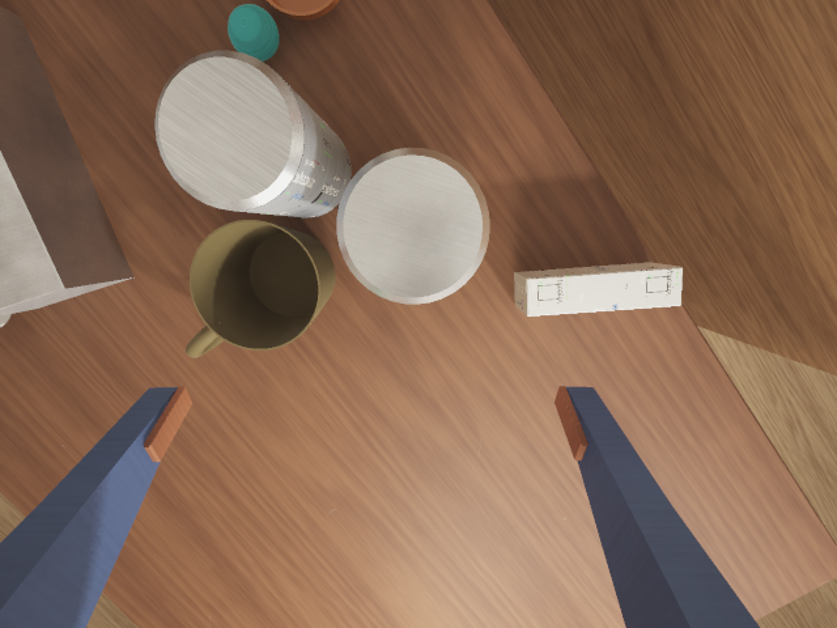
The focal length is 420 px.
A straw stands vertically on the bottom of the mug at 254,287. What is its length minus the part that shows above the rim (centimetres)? around 7cm
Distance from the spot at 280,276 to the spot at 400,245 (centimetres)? around 15cm
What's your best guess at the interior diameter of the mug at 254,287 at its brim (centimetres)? around 7cm
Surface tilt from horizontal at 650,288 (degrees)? around 0 degrees
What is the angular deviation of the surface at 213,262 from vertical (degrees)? around 5 degrees
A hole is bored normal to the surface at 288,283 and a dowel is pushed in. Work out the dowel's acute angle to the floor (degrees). around 90 degrees
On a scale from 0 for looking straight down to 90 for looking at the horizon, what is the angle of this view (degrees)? around 11 degrees
